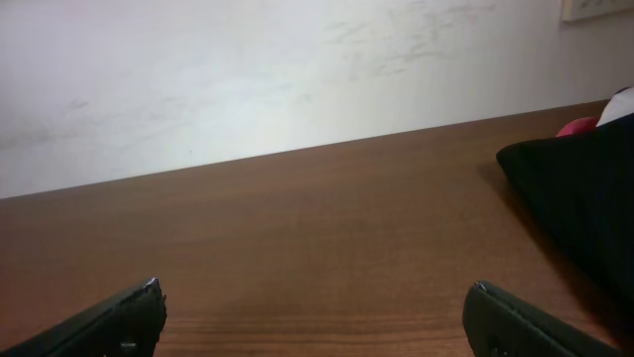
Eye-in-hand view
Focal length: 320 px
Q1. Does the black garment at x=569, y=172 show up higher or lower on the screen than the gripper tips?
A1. Higher

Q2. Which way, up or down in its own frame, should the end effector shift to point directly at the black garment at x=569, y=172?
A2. Down

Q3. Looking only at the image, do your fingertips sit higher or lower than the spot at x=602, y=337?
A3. Higher

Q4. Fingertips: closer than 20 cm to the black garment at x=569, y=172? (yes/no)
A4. No

